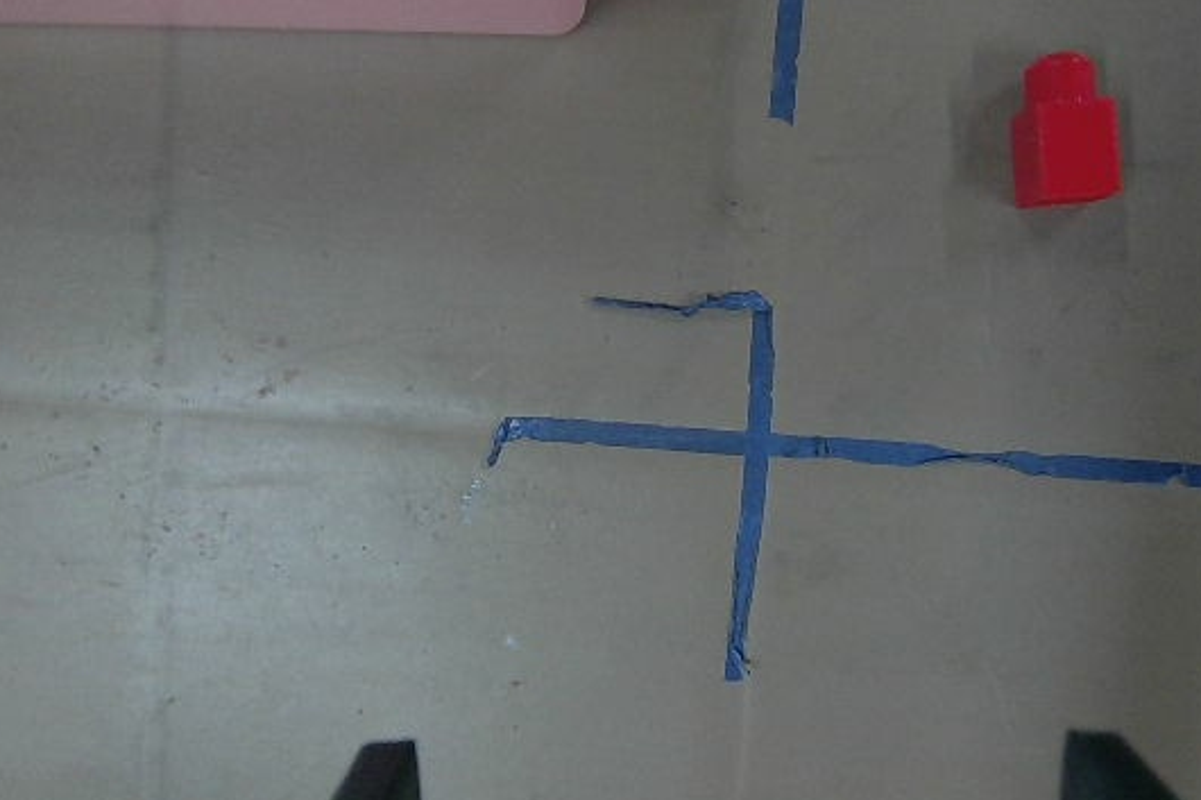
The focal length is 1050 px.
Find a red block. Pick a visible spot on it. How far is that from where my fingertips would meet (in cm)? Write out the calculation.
Where the fingertips would meet: pixel (734, 760), depth ≈ 16.0 cm
Red block: pixel (1068, 130), depth ≈ 40.3 cm
Forward = object depth − fingertip depth = 40.3 − 16.0 = 24.3 cm
Right of the fingertips ≈ 14.5 cm
Down from the fingertips ≈ -15.4 cm
Straight-line distance = √(forward² + right² + down²) = √(24.3² + 14.5² + (-15.4)²) = 32.2 cm
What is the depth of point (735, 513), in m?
0.445
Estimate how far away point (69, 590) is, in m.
0.447
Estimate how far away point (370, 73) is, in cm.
43.4
